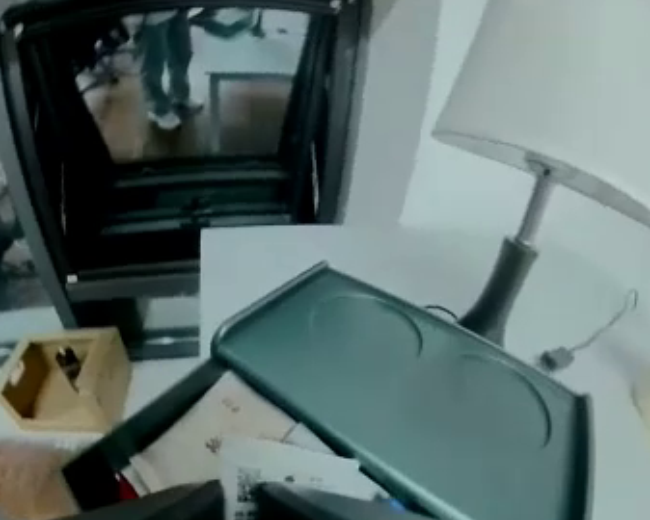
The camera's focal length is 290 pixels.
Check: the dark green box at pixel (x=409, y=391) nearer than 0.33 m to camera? Yes.
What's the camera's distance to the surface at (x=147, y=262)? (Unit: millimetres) 815 mm.
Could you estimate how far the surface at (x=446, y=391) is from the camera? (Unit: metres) 0.168 m.
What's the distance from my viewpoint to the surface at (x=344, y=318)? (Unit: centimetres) 21.5 cm.
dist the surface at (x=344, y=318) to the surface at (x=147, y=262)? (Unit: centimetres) 82.9 cm.
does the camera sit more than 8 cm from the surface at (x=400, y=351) Yes.
